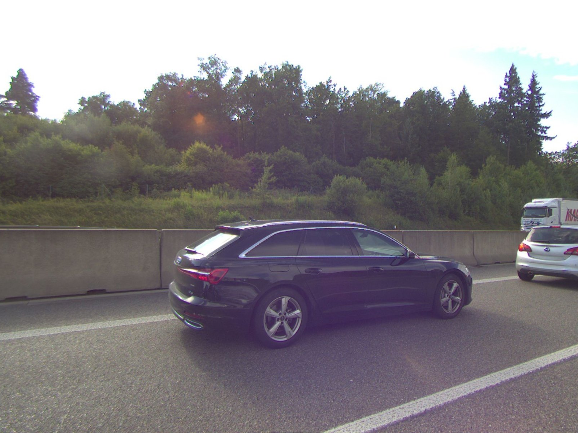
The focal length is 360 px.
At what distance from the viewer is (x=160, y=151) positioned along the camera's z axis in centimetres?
5124

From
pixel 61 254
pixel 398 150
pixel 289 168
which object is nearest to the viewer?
pixel 61 254

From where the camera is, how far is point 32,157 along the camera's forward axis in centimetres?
3135

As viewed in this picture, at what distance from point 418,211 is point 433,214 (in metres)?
1.79

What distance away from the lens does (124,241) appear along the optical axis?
280 inches

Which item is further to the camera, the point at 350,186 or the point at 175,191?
the point at 350,186

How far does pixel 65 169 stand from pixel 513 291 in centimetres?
3540

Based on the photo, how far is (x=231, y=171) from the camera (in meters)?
40.2

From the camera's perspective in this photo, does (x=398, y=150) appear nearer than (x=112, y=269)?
No

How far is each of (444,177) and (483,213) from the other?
24.9ft

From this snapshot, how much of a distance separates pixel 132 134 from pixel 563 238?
5695cm

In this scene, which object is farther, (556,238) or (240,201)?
(240,201)

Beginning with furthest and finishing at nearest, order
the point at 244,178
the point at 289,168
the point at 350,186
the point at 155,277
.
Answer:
the point at 289,168, the point at 244,178, the point at 350,186, the point at 155,277

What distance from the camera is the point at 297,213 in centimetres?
3505

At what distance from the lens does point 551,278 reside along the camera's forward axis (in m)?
8.55

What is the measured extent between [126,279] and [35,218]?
21513mm

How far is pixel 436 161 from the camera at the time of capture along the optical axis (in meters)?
74.0

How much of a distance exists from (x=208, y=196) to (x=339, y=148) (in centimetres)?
5055

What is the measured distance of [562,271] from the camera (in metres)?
8.03

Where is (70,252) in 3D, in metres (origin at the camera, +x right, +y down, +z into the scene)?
(-4.02, 0.65, 6.65)

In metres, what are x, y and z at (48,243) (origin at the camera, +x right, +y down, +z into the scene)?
(-4.32, 0.47, 6.50)

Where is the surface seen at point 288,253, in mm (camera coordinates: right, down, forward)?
(-10, 433, 4267)

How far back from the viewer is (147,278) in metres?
7.16
